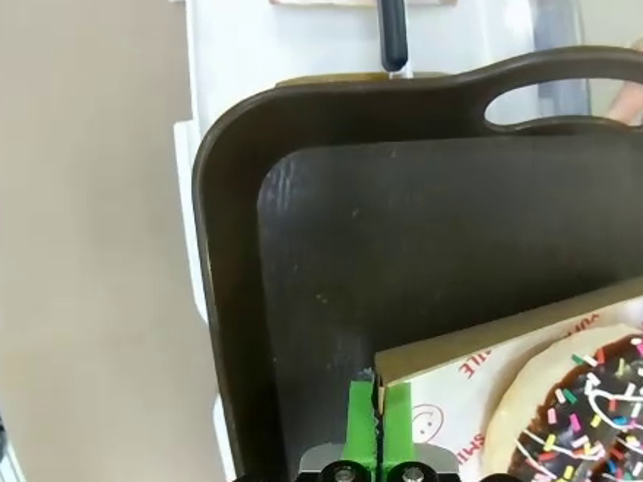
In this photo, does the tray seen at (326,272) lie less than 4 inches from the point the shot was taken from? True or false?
false
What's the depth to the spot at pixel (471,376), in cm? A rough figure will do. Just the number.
18
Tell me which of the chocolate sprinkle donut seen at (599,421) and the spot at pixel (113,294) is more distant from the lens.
spot at pixel (113,294)
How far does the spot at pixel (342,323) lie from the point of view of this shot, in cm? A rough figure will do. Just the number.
19
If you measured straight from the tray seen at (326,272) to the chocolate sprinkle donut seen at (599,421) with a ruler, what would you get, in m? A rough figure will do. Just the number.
0.12
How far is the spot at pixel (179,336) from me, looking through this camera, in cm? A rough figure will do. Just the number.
45
